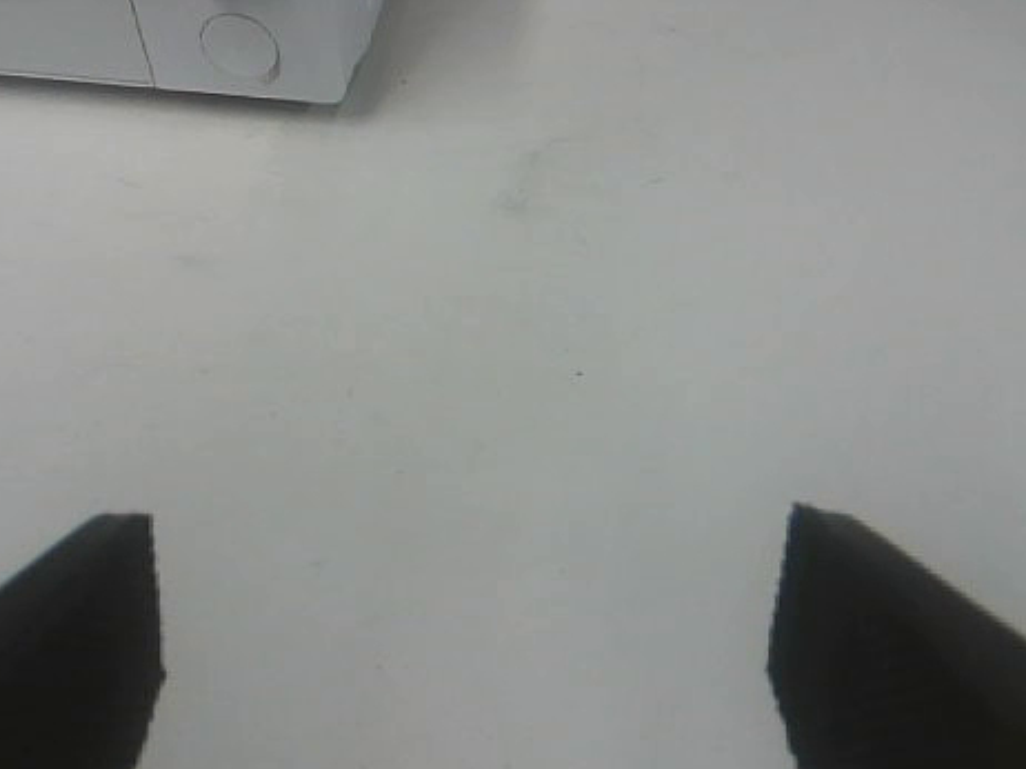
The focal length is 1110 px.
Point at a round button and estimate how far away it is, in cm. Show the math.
Location: (236, 43)
Opposite edges: (203, 38), (279, 55)
Size in pixels = sqrt((279 - 203)^2 + (55 - 38)^2) = 78 px
Physical size: about 3.5 cm
Depth = focal length * physical size / size in pixels = 1110 * 3.5 / 78 = 49.8 cm
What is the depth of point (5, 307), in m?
0.47
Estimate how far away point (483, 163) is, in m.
0.52
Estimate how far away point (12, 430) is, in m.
0.42
